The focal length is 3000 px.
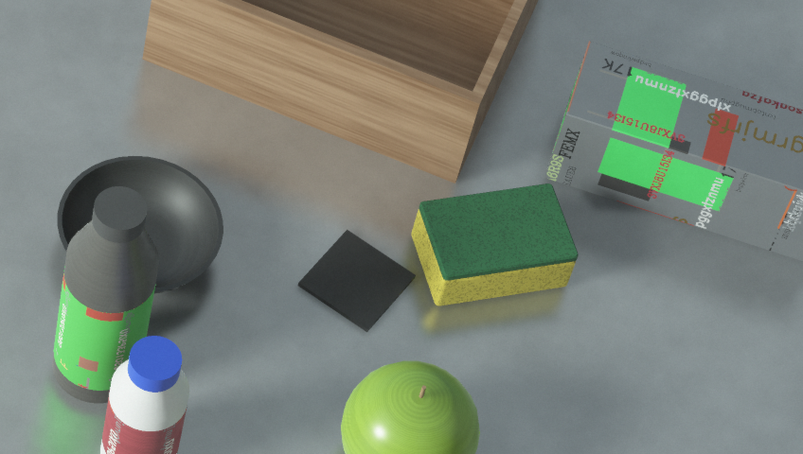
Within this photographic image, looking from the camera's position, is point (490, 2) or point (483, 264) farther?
point (490, 2)

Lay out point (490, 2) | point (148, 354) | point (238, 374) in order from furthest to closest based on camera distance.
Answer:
point (490, 2), point (238, 374), point (148, 354)

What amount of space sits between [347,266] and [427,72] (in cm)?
17.0

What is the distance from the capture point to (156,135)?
6.332 ft

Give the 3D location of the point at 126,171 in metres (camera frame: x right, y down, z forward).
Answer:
(-0.173, -0.035, 1.885)

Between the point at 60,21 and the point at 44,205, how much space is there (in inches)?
5.87

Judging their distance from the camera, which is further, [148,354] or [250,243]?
[250,243]

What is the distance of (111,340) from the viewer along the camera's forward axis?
1.75 m

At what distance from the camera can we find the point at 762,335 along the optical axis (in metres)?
1.92

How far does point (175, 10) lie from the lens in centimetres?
191.3

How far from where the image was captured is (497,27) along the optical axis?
2024 mm

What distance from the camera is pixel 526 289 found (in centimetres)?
190.1

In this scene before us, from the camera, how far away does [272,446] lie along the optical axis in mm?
1811

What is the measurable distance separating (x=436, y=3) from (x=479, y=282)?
0.24 m

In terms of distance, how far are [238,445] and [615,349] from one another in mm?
254

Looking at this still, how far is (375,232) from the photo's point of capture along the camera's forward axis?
1915mm

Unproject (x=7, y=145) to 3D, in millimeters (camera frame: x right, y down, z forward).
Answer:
(-251, -52, 1906)
